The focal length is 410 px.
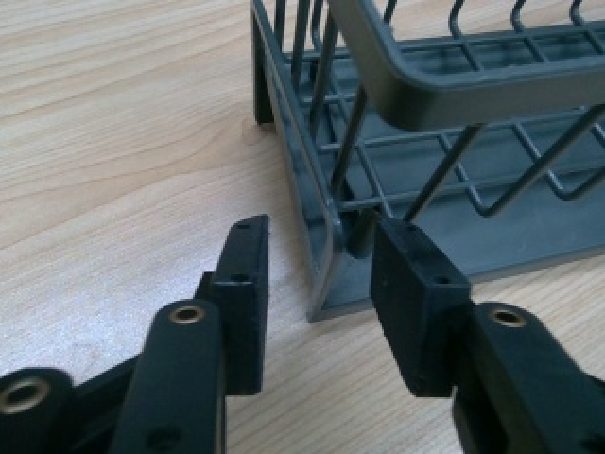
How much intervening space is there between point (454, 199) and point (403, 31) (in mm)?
128

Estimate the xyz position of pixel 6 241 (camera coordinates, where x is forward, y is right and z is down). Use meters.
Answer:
(0.143, -0.108, 0.005)

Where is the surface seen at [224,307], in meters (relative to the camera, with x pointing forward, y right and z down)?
(0.074, -0.014, 0.015)

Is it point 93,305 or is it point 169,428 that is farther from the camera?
point 93,305

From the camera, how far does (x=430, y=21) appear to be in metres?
0.23

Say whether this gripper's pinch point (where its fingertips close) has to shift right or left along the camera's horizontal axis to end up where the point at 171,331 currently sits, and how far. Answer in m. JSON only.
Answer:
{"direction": "left", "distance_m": 0.025}

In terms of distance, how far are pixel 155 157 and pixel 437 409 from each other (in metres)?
0.14

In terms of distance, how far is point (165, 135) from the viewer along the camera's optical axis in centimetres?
17.4

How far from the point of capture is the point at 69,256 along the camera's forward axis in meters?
0.14

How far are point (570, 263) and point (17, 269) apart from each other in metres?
0.21

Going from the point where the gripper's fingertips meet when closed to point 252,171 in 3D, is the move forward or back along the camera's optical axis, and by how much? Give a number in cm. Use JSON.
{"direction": "forward", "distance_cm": 5.6}

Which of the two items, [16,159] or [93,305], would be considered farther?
[16,159]

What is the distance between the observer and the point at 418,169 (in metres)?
0.15

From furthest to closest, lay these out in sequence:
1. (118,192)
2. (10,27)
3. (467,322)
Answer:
(10,27) > (118,192) > (467,322)

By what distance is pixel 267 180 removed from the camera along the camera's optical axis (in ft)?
0.55

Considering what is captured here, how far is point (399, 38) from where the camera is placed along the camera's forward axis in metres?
0.22

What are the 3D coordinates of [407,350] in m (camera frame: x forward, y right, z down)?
(0.080, 0.020, 0.024)

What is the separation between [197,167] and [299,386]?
0.09 m

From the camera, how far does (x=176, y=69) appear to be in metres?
0.19

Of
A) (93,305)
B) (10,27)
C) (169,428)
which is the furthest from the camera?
(10,27)

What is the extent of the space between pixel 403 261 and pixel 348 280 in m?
0.05

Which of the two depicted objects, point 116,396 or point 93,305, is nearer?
point 116,396

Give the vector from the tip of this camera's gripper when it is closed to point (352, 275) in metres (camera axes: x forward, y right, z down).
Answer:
(0.016, 0.012, 0.008)

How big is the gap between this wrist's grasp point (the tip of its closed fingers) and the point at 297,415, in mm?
53

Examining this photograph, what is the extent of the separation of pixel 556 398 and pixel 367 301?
86 millimetres

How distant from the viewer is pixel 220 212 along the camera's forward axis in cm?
15.9

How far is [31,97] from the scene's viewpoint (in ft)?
0.57
